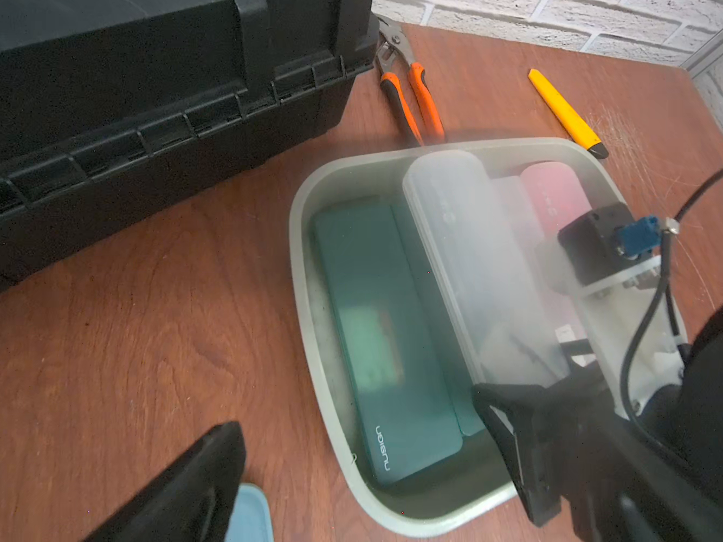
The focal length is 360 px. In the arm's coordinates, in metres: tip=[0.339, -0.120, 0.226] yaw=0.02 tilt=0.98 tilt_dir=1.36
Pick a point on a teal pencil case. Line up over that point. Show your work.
Teal pencil case: pixel (380, 330)
Spot straight below the gripper: (334, 427)
Gap right in the image ≈ 0.035 m
Gap up in the image ≈ 0.064 m
Image right, in the arm's axes = (cos(yaw), sin(yaw)) = (cos(0.02), sin(0.02)) = (1.000, 0.020)
Image up, in the arm's axes = (-sin(yaw), cos(yaw)) = (-0.020, 1.000)
Move = gap right · image right + gap up · image up = 0.035 · (1.000, 0.020) + 0.064 · (-0.020, 1.000) = (0.034, 0.065) m
Goal = tip + move = (0.339, -0.120) + (0.034, 0.065) = (0.373, -0.055) m
Distance to move = √(0.034² + 0.065²) = 0.073 m
Lined up to begin with (within 0.02 m)? 0.073 ≥ 0.02, so no
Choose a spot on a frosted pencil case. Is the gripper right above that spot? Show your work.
Frosted pencil case: pixel (465, 240)
Spot straight below the gripper: (334, 427)
Gap right in the image ≈ 0.087 m
Gap up in the image ≈ 0.122 m
Image right, in the arm's axes = (cos(yaw), sin(yaw)) = (cos(0.02), sin(0.02)) = (1.000, 0.020)
Image up, in the arm's axes = (-sin(yaw), cos(yaw)) = (-0.020, 1.000)
Move = gap right · image right + gap up · image up = 0.087 · (1.000, 0.020) + 0.122 · (-0.020, 1.000) = (0.085, 0.124) m
Goal = tip + move = (0.339, -0.120) + (0.085, 0.124) = (0.424, 0.004) m
Distance to move = √(0.085² + 0.124²) = 0.150 m
Lined up (within 0.02 m)? 0.150 ≥ 0.02, so no
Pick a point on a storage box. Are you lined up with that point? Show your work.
Storage box: pixel (296, 240)
Spot straight below the gripper: (334, 427)
Gap right in the image ≈ -0.039 m
Gap up in the image ≈ 0.112 m
Image right, in the arm's axes = (cos(yaw), sin(yaw)) = (cos(0.02), sin(0.02)) = (1.000, 0.020)
Image up, in the arm's axes = (-sin(yaw), cos(yaw)) = (-0.020, 1.000)
Move = gap right · image right + gap up · image up = -0.039 · (1.000, 0.020) + 0.112 · (-0.020, 1.000) = (-0.041, 0.111) m
Goal = tip + move = (0.339, -0.120) + (-0.041, 0.111) = (0.298, -0.009) m
Distance to move = √((-0.041)² + 0.111²) = 0.118 m
Lined up (within 0.02 m)? 0.118 ≥ 0.02, so no
